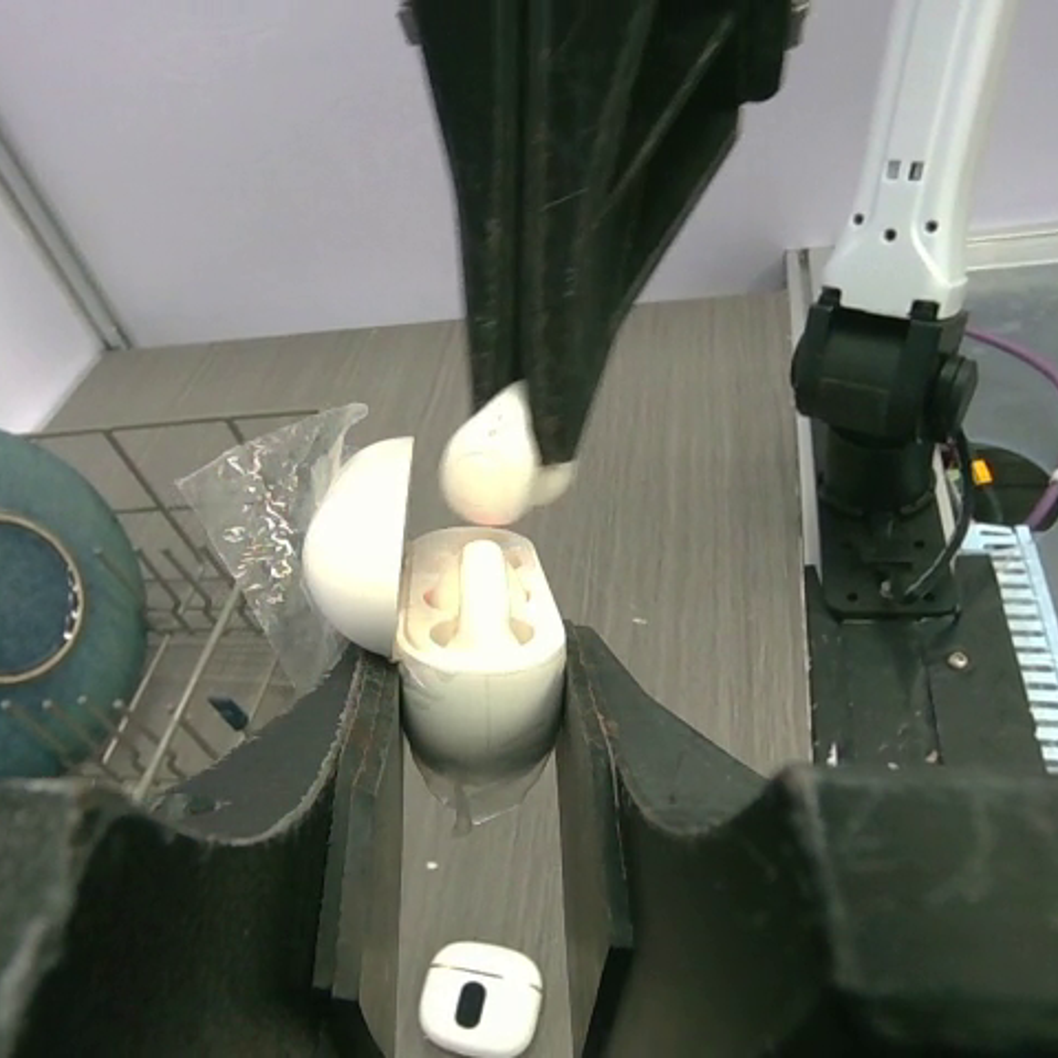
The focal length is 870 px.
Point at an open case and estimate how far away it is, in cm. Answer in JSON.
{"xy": [479, 644], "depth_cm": 11.5}
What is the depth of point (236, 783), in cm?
7.7
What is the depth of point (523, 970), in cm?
37.9
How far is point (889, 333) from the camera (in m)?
0.434
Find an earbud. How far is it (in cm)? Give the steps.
Location: (492, 468)
Edges: (469, 419), (528, 509)
Span in pixels = sqrt((528 - 469)^2 + (509 - 419)^2) = 108 px
Actual span ≈ 1.7 cm
Depth = focal length * actual span / span in pixels = 870 * 1.7 / 108 = 13.7 cm
